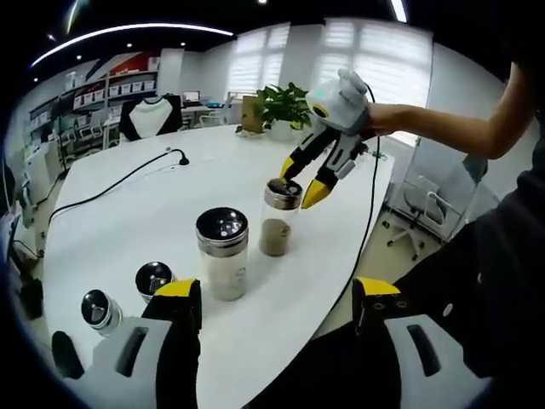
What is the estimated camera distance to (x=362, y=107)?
7.51 inches

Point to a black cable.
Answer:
[118, 181]

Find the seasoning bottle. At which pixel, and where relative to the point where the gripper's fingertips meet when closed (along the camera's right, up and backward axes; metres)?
(277, 222), offset (0.000, 0.021, -0.139)

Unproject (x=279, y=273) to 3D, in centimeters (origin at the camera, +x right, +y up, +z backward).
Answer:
(0.2, -11.0, -26.8)

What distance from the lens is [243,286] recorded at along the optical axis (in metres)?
0.21

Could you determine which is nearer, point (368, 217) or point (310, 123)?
point (368, 217)

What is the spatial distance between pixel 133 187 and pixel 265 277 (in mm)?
442

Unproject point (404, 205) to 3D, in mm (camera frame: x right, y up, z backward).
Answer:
(1593, -35, -1860)

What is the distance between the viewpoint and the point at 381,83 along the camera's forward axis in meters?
1.66

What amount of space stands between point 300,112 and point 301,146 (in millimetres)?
785

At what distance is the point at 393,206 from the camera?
1978 mm

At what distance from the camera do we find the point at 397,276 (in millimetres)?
1206

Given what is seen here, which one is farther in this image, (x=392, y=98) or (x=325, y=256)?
(x=392, y=98)

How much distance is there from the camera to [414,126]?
0.673ft

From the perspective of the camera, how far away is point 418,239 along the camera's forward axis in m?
1.66

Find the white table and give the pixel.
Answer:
[128, 213]

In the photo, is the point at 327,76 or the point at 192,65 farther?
the point at 192,65

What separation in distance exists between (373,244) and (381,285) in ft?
5.53

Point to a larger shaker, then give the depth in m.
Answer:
(223,254), 0.156 m

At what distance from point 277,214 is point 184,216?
0.21 m

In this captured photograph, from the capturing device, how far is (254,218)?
0.37 metres
